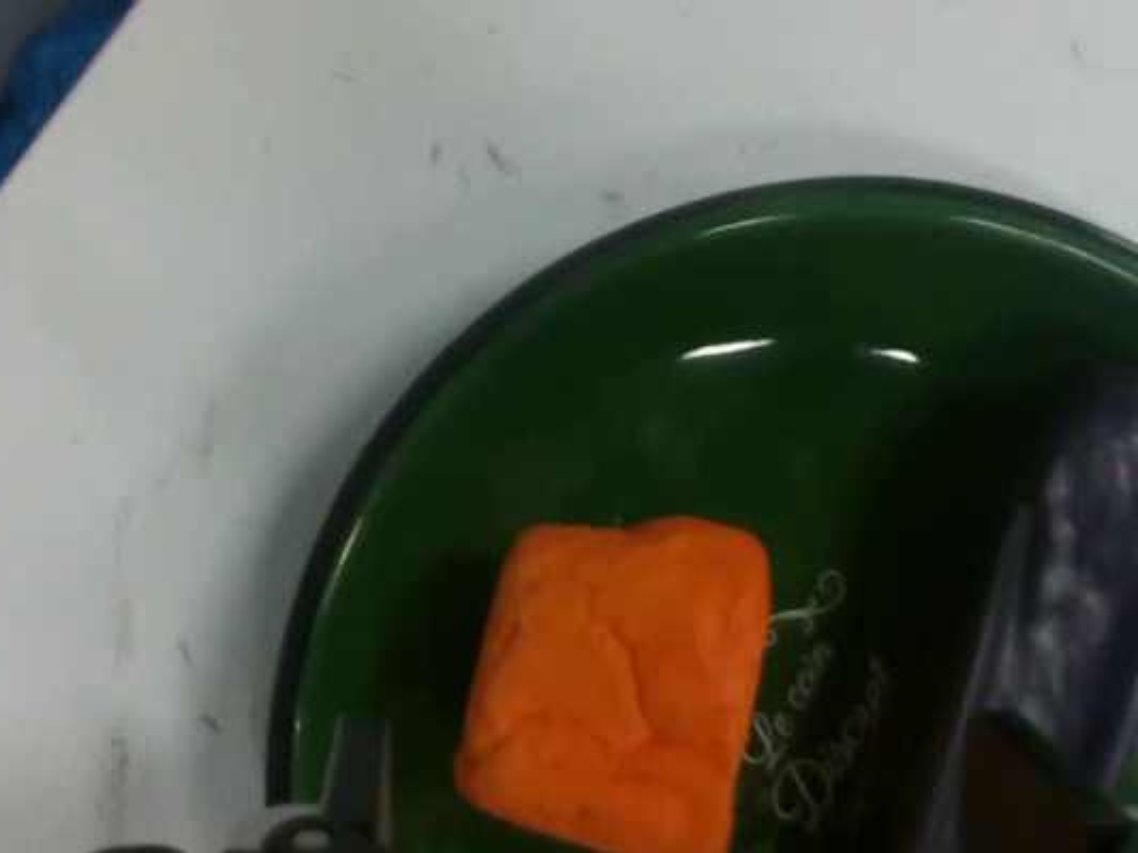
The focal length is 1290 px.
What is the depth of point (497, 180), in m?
0.288
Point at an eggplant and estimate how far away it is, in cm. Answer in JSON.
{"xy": [1066, 621], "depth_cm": 23.4}
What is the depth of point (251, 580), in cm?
27.2
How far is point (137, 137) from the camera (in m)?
0.285
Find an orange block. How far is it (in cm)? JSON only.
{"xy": [621, 691], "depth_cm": 21.8}
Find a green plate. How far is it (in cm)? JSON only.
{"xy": [411, 516], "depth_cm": 25.8}
